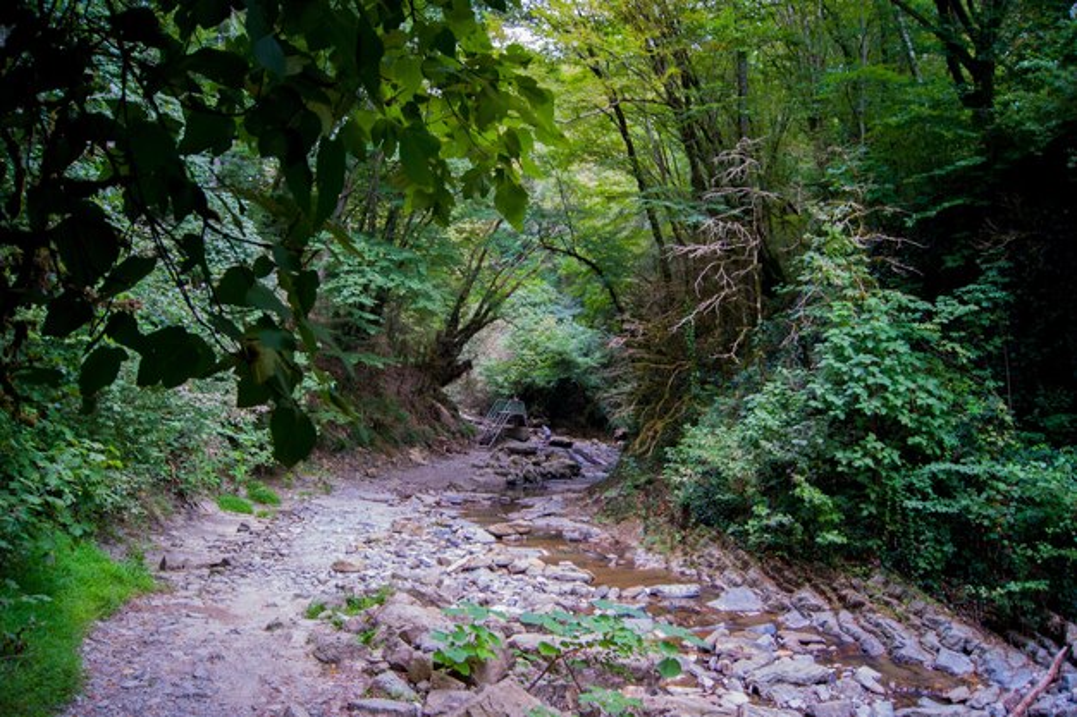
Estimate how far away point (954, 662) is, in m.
5.477
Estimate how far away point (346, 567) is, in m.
6.922
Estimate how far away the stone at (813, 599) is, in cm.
656.6
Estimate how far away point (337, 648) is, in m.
4.203
